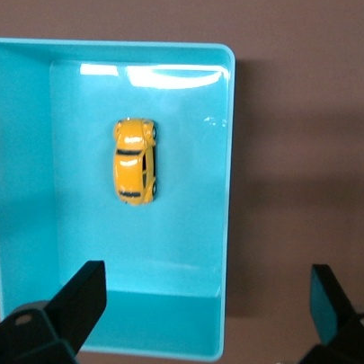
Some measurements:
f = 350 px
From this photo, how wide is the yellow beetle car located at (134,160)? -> 4.8 centimeters
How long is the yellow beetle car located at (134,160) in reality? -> 10.3 centimeters
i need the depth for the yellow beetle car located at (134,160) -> 39.8 centimeters
